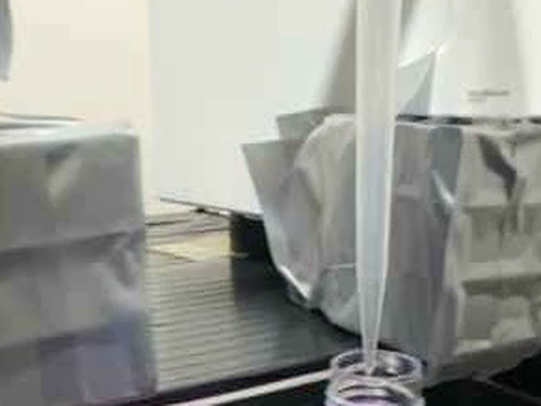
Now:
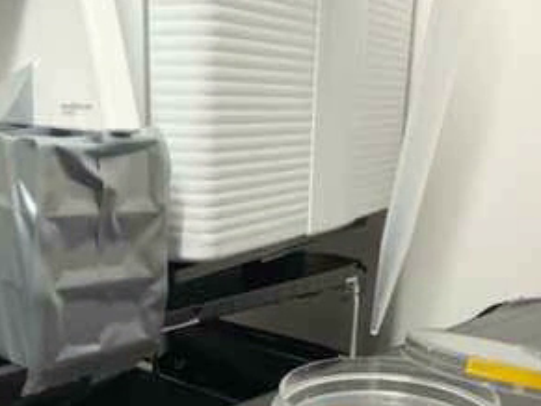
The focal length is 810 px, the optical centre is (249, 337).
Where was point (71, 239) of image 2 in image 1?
[479, 230]
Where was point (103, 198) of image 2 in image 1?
[514, 188]
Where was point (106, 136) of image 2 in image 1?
[524, 123]
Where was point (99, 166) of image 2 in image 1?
[514, 155]
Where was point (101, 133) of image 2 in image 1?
[516, 120]
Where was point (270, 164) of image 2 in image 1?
out of view
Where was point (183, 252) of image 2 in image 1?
out of view
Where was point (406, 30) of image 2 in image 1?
out of view
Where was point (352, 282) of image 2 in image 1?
out of view
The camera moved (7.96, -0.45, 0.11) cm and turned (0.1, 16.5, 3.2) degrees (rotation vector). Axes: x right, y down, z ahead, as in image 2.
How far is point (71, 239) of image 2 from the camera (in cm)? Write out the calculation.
Same point in image 1: (479, 230)
Lens distortion: small
Corrected for the turn = (479, 230) rotated by (-0.1, -16.5, -3.2) degrees = (234, 230)
Shift in x = 234 - 71 = 163 px
Pixels from centre = 234 - 249 = -15 px
Depth = (focal length * move right - pixels from centre * move ahead) / shift = (810 * 7.96 - (-15) * 0.11) / 163 = (6447.6 - (-1.65)) / 163 = 6449.25 / 163 = 39.6 cm
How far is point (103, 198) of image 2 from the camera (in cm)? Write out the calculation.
Same point in image 1: (514, 188)
Lens distortion: small
Corrected for the turn = (514, 188) rotated by (-0.1, -16.5, -3.2) degrees = (264, 189)
Shift in x = 264 - 103 = 161 px
Pixels from centre = 264 - 249 = 15 px
Depth = (focal length * move right - pixels from centre * move ahead) / shift = (810 * 7.96 - 15 * 0.11) / 161 = (6447.6 - 1.65) / 161 = 6445.95 / 161 = 40.0 cm
